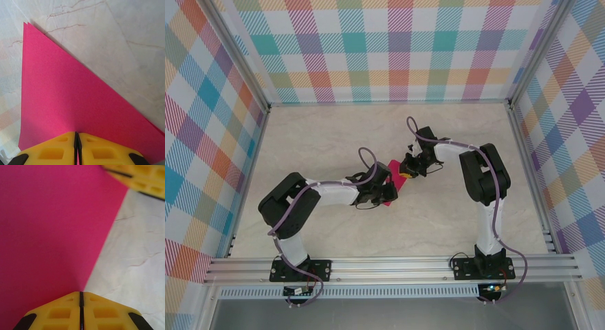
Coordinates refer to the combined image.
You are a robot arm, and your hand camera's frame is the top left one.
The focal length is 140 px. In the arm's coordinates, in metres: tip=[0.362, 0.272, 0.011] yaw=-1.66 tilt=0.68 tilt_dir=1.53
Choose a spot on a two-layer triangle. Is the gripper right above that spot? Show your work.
Two-layer triangle: at (71, 96)
Going straight down, the gripper lands at: (79, 138)
Gap right in the picture ≈ -0.005 m
Gap up in the picture ≈ 0.033 m
Picture right, in the arm's axes = (cos(yaw), sin(yaw)) = (cos(-1.66), sin(-1.66)) = (-0.089, -0.996)
Picture up, in the arm's axes = (-sin(yaw), cos(yaw)) = (0.996, -0.089)
Move = gap right × picture right + gap up × picture up = -0.005 × (-0.089, -0.996) + 0.033 × (0.996, -0.089) = (0.033, 0.002) m
Target = tip + move = (0.362, 0.272) + (0.033, 0.002) = (0.395, 0.274) m
Length of the move = √(0.033² + 0.002²) = 0.033 m
Lined up (within 0.02 m)? 0.033 ≥ 0.02, so no
